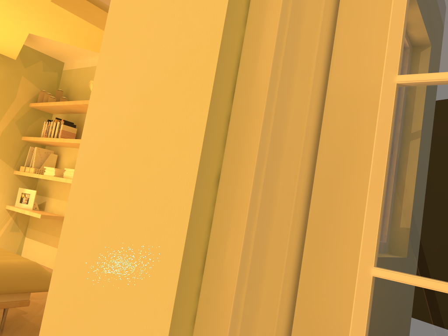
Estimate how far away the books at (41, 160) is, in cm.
439.1
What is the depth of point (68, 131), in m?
4.180
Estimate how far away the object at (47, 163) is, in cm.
437.6
